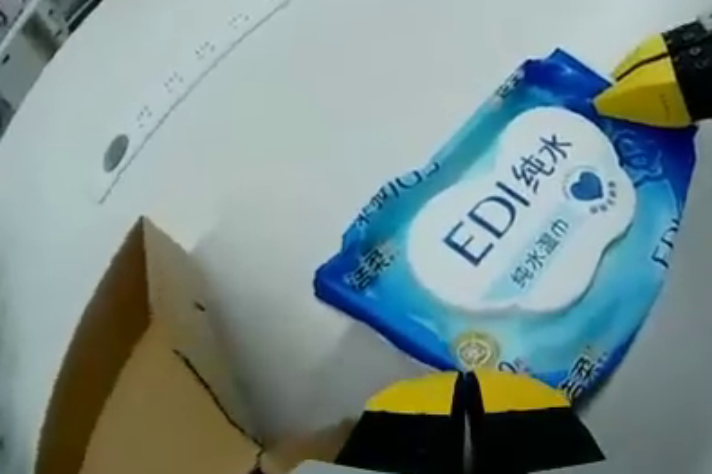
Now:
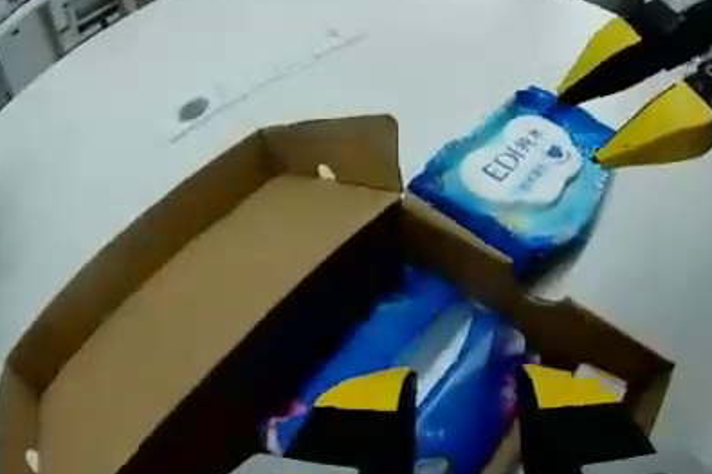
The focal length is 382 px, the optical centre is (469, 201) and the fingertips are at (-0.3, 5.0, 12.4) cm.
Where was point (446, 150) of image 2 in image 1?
[380, 203]
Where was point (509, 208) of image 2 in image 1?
[486, 322]
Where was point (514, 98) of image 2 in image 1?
[520, 75]
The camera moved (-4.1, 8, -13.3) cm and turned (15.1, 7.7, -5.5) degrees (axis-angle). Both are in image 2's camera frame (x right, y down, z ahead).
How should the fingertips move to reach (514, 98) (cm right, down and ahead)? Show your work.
Match in image 1: (520, 75)
Lens distortion: small
With the camera's turn undone = (520, 75) rotated by (-15.1, -7.7, 5.5) degrees = (473, 183)
Disparity in y = 183 − 98 = 85 px
Pixels from centre = 183 − 201 = -18 px
Depth = (focal length × move down − pixels from centre × move ahead) / disparity = (382 × 8 − (-18) × (-13.3)) / 85 = (3056 − 239.4) / 85 = 2816.6 / 85 = 33.1 cm
Right of the camera ≈ 4.1 cm
Down from the camera ≈ -9.2 cm
From the fingertips = (right, down, depth) − fingertips = (4.1, -9.2, 33.1) − (-0.3, 5.0, 12.4) = (4.4, -14.2, 20.7) cm
Between the fingers? no
